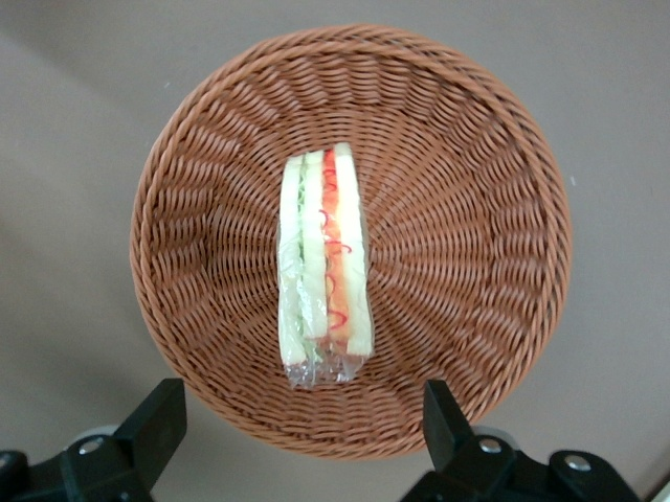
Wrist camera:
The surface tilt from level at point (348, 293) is 44 degrees.
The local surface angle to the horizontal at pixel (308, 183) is 46 degrees.
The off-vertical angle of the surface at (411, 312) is 87 degrees.
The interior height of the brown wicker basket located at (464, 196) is 43mm.
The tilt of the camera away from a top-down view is 9 degrees.
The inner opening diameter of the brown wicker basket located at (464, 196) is 274mm.
